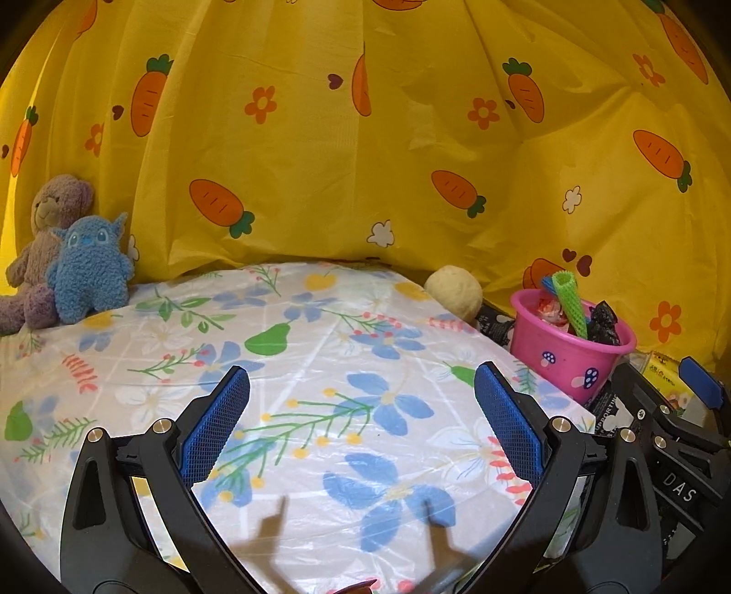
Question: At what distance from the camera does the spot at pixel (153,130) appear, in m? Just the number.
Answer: 0.325

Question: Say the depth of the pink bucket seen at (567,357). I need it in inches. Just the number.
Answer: 11.5

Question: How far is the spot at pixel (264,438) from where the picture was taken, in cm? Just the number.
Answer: 21.9

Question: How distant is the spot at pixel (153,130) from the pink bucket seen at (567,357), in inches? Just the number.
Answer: 29.4

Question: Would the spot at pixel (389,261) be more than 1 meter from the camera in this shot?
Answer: No

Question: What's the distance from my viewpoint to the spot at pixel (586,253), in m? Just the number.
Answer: 0.482

